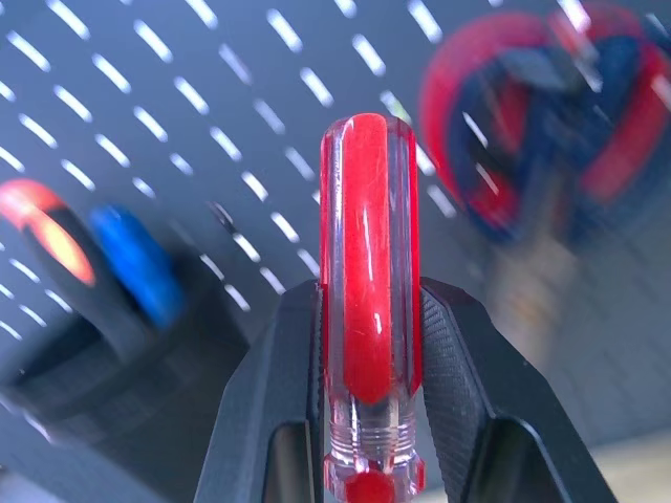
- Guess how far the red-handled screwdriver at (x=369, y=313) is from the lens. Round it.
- 3 in.
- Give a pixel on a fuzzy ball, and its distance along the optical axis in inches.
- Not in frame.
